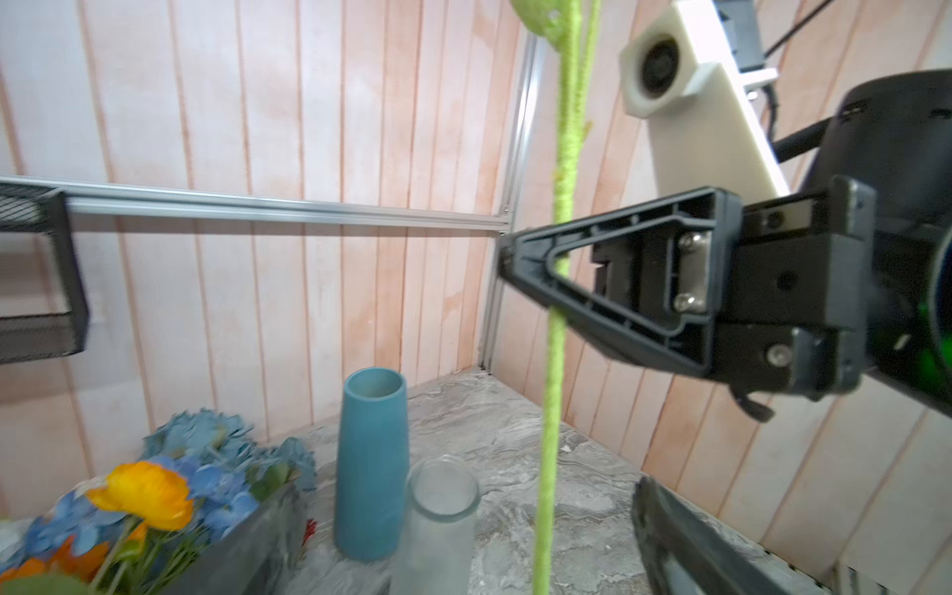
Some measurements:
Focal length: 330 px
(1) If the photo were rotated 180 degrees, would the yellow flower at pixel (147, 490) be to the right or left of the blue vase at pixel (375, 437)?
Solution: Right.
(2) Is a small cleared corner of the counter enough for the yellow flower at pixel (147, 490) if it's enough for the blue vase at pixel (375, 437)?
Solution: Yes.
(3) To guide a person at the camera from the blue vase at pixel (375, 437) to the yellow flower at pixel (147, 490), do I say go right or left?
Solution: Left.
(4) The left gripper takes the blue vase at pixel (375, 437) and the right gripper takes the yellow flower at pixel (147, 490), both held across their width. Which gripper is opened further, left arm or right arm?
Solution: Left arm.
